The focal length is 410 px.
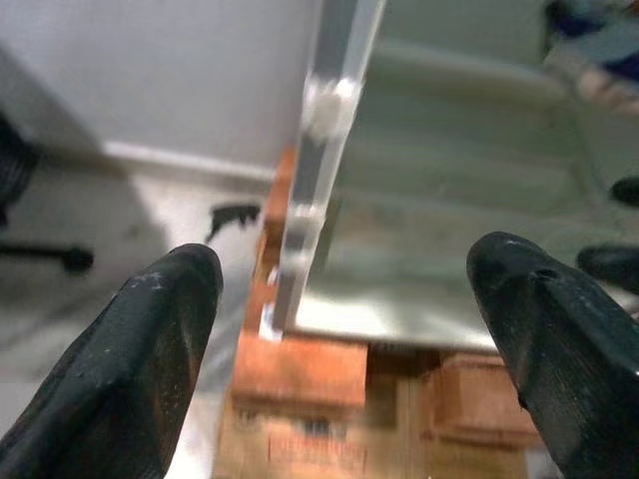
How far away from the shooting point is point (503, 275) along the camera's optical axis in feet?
0.273

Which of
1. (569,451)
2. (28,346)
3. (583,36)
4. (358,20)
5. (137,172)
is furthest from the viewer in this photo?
(137,172)

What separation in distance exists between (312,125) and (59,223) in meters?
0.838

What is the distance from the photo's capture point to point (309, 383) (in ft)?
2.031

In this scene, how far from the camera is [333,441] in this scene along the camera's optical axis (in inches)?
29.62

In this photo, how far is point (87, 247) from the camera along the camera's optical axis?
0.870m

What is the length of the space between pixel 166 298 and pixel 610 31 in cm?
40.1

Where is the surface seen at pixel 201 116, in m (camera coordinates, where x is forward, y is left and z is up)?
(0.830, 0.248, 0.258)

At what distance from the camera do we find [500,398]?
0.652m

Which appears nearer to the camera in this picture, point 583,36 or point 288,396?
point 583,36

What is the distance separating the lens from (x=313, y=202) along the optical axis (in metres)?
0.350

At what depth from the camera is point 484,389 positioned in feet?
2.151

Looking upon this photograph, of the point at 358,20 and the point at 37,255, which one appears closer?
the point at 358,20

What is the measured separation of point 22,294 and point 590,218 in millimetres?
1002

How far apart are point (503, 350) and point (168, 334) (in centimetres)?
6.6

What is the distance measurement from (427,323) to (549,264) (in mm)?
585

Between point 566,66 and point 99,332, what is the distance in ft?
1.310

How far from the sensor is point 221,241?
0.923m

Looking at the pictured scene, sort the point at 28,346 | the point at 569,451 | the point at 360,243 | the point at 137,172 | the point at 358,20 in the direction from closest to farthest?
the point at 569,451 → the point at 358,20 → the point at 360,243 → the point at 28,346 → the point at 137,172

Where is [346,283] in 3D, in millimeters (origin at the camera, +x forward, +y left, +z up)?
(648, -39, -66)

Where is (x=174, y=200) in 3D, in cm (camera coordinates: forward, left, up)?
(96.3, 35.0, 10.0)

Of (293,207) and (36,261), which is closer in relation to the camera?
(293,207)

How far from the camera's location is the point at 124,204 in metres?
0.936
